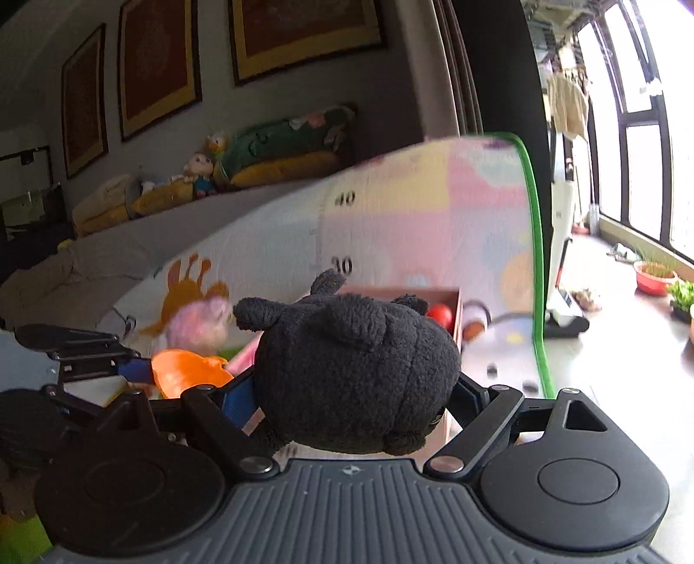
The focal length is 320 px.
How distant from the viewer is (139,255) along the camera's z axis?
1.406 meters

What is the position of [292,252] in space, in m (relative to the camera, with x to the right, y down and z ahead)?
(-0.089, -0.060, 0.461)

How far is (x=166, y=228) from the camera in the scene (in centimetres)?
130.8

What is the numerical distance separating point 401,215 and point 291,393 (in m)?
0.351

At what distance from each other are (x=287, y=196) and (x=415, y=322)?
1.641ft

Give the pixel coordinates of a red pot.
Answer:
(654,281)

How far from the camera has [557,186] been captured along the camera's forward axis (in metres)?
1.066

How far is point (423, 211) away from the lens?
0.397m

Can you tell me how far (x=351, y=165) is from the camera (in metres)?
1.089

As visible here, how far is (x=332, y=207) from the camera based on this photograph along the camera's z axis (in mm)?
450

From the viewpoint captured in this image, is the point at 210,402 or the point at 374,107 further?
the point at 374,107

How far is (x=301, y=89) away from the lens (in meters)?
1.136

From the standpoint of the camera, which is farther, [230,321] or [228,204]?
[228,204]

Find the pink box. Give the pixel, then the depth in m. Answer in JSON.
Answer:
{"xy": [456, 317], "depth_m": 0.310}

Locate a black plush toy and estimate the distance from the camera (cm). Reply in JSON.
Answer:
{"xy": [356, 369], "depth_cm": 9.0}

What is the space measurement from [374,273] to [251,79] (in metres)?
1.286

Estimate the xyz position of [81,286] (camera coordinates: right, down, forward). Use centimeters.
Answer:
(-157.2, -3.8, 137.0)

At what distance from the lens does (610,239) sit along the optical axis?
2276 mm

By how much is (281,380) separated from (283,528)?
0.054m
